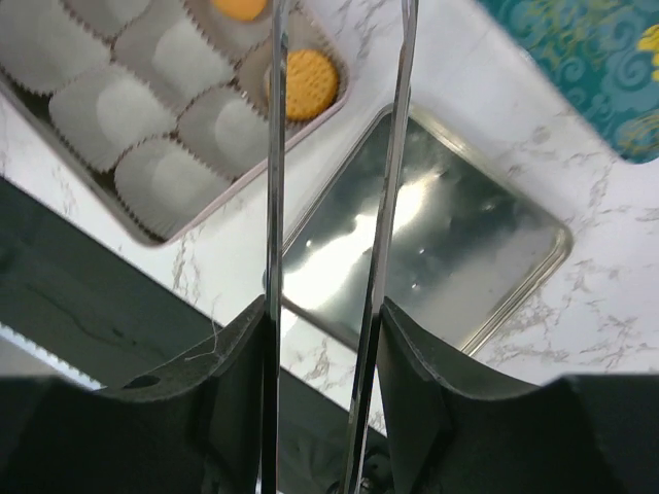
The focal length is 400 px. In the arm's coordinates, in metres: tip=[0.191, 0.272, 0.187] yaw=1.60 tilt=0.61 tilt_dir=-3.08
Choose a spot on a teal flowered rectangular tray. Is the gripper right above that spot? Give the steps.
Teal flowered rectangular tray: at (595, 46)
Going straight down, the gripper lands at: (329, 218)
Offset right in the picture ≈ 0.188 m
Offset up in the picture ≈ 0.124 m
Picture right, in the arm's axes = (cos(yaw), sin(yaw)) = (cos(1.60), sin(1.60)) = (-0.029, 1.000)
Picture up, in the arm's axes = (-sin(yaw), cos(yaw)) = (-1.000, -0.029)
Move = offset right × picture right + offset up × picture up = 0.188 × (-0.029, 1.000) + 0.124 × (-1.000, -0.029) = (-0.129, 0.184) m
Target = tip + move = (0.191, 0.272) + (-0.129, 0.184) = (0.062, 0.456) m
Distance to move = √((-0.129)² + 0.184²) = 0.225 m
Lined up (within 0.02 m)? 0.225 ≥ 0.02, so no
